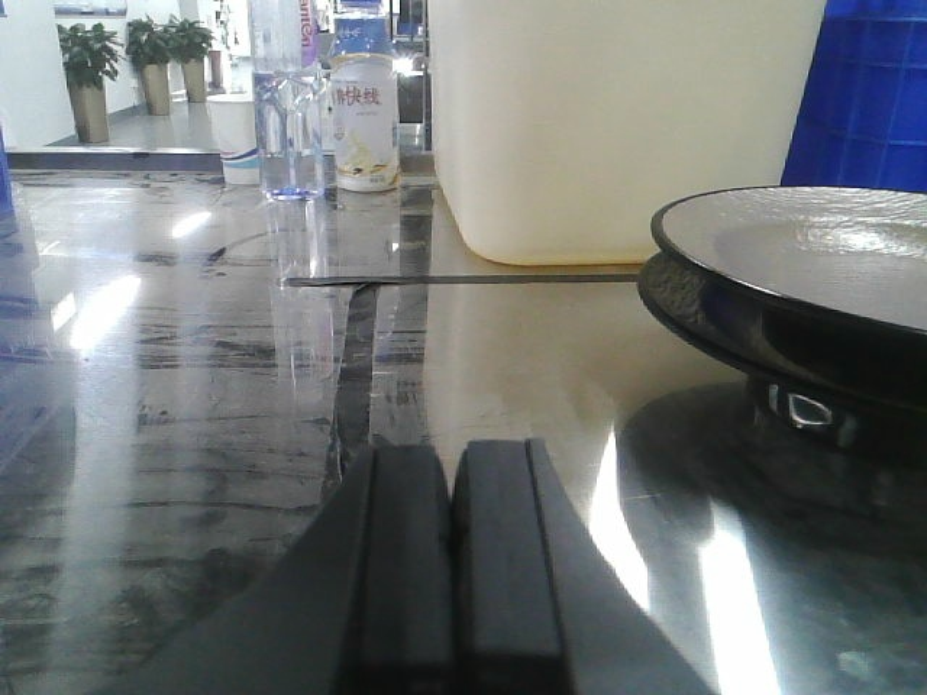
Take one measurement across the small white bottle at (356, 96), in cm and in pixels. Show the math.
True span ≈ 6.4 cm
Edge pixels: (330, 98), (398, 93)
Span in the image = √((398 − 330)² + (98 − 93)²) = 68 px
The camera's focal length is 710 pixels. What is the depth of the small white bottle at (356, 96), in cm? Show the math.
Distance = focal length × true span / span in the image = 710 × 6.4 / 68 = 66.8 cm
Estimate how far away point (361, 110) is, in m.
0.673
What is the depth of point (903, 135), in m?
0.469
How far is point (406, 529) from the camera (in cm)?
8.8
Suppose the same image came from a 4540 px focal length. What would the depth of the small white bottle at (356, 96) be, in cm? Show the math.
Distance = focal length × true span / span in the image = 4540 × 6.4 / 68 = 427.3 cm
